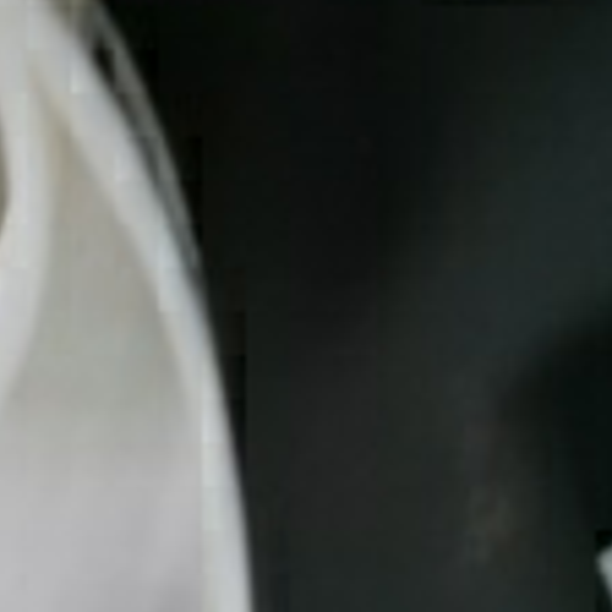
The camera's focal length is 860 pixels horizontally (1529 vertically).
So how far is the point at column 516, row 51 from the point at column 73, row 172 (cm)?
5.8

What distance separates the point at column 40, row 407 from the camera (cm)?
10.4

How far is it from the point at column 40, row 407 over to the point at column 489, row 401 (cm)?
6.2

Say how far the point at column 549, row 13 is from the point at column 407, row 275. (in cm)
2.6

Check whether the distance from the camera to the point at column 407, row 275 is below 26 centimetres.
Yep

